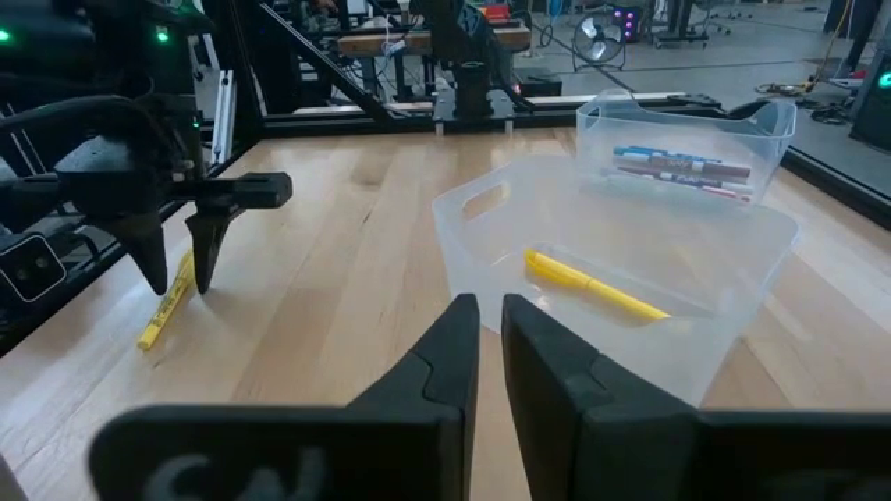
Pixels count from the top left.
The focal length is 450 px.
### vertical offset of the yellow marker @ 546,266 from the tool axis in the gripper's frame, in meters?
Go 0.088 meters down.

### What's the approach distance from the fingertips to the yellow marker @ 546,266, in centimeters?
24.8 centimeters ahead.

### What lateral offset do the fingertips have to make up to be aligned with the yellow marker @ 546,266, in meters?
Looks like 0.071 meters to the right.

